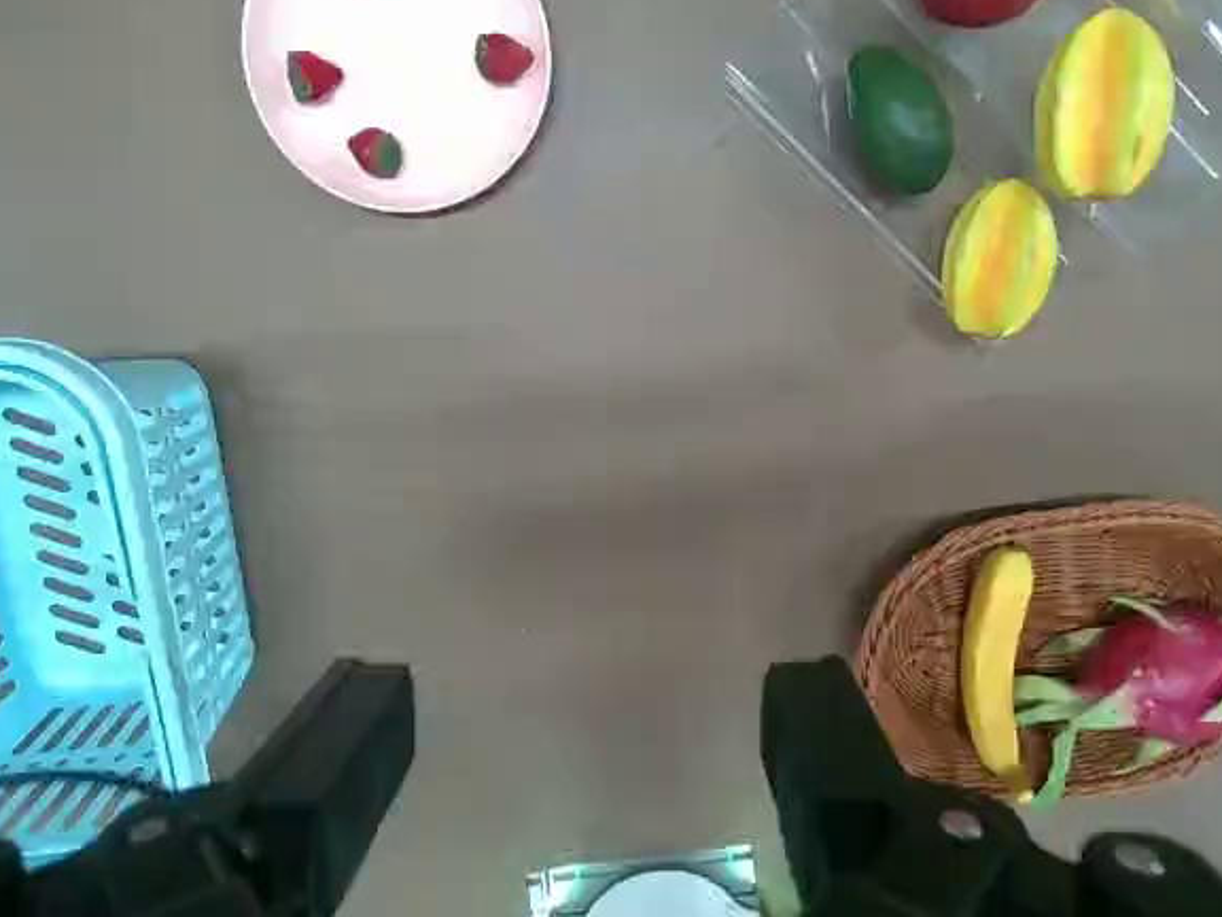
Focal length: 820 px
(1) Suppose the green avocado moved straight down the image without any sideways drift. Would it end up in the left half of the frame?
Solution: No
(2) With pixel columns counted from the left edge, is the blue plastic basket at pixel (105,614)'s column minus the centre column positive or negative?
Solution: Negative
